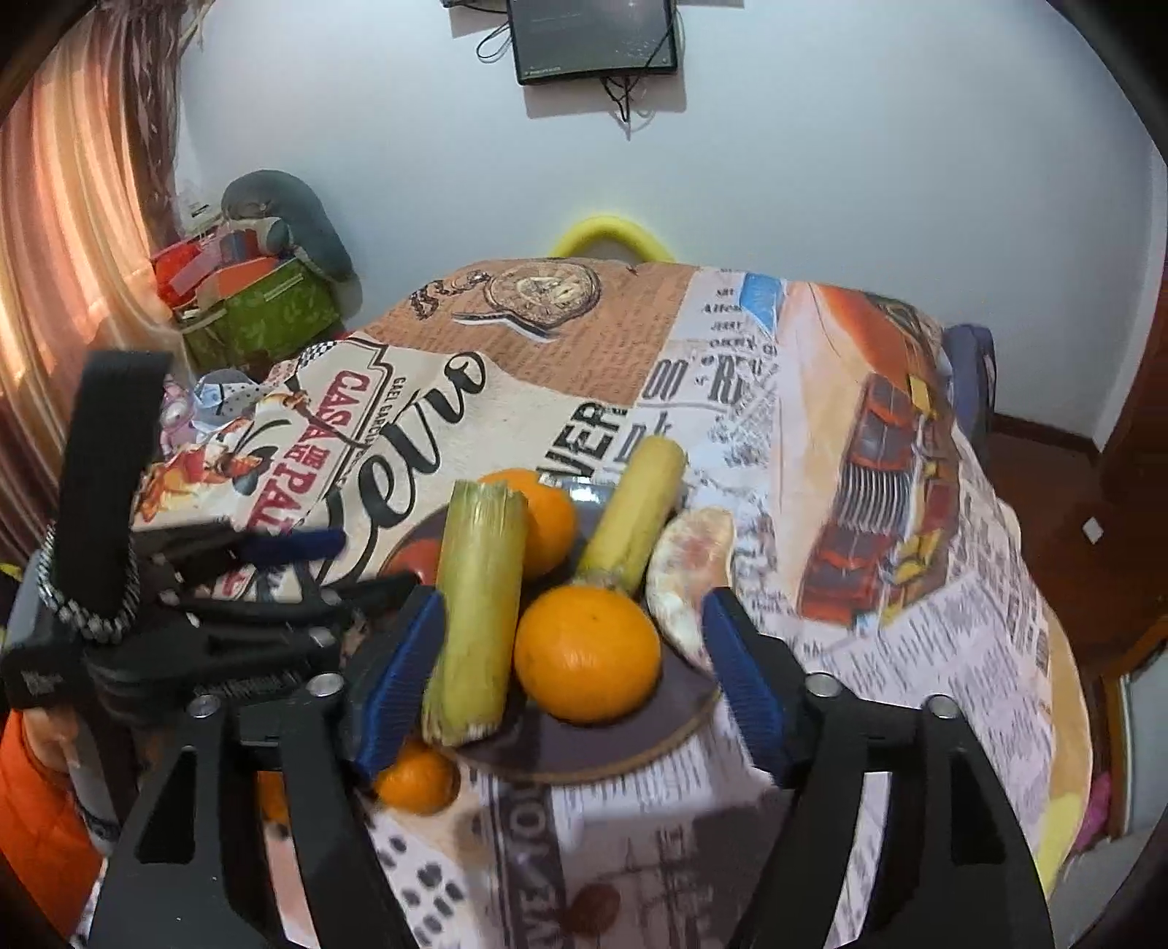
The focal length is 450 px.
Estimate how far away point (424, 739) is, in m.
0.17
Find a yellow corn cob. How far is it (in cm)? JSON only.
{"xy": [635, 506], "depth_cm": 24.3}
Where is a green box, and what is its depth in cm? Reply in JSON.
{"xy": [255, 313], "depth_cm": 108.2}
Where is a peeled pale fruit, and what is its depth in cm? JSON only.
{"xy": [686, 570], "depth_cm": 22.6}
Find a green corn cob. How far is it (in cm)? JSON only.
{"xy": [479, 613], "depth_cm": 17.1}
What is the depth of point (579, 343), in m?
0.43
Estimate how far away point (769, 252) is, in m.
1.01
